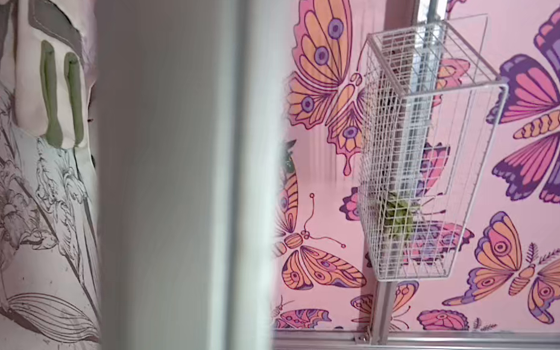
Which is closer: point <325, 77>, point <528, 314>?
point <325, 77>
distance camera point <15, 336>
249mm
Calculate the distance from point <15, 336> to point <310, 131>.
506mm
Tell me which of point <53, 98> and point <547, 38> sits nearer to the lens.
point <53, 98>
Work out how far point <53, 98> is from point <528, 314>.
985mm
Distance, point <521, 123> to point <547, 38>?
118mm
Tell me the distance from the camera to point <521, 123>.
713mm
So how far away from us is point <310, 131> in this picture?
668mm
